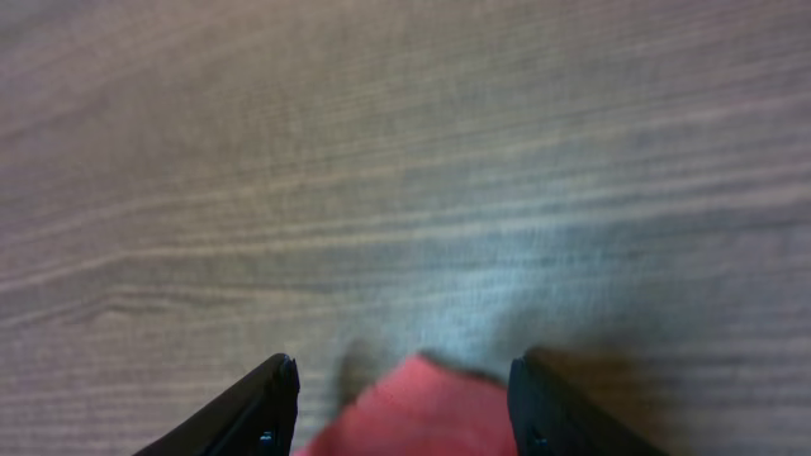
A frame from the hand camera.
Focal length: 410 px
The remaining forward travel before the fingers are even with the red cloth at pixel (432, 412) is 0.5 cm.
